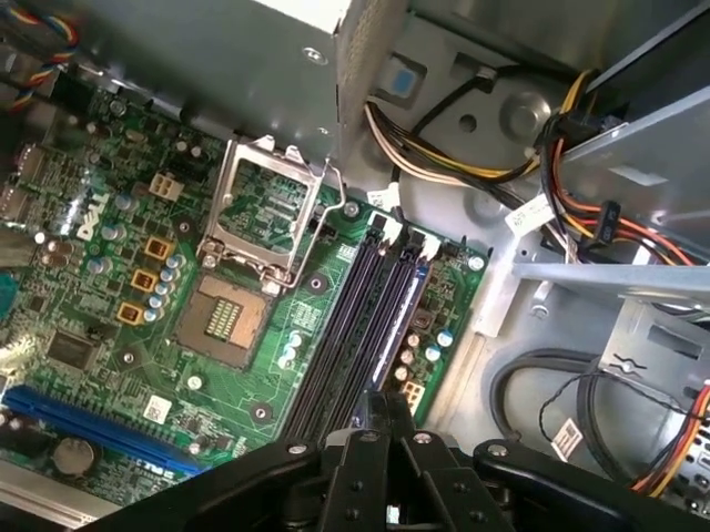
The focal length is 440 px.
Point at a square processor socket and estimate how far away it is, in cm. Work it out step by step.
Position in the image: (223, 320)
Endpoints: (187, 306), (259, 335)
Apparent size = sqrt((259 - 187)^2 + (335 - 306)^2) = 78 px
Actual size: about 4.0 cm
Depth = focal length * actual size / apparent size = 440 * 4.0 / 78 = 22.6 cm
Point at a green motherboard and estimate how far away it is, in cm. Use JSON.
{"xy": [175, 349], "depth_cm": 23.1}
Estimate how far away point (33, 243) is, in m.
0.23
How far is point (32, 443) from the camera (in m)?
0.23
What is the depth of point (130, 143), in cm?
22.7
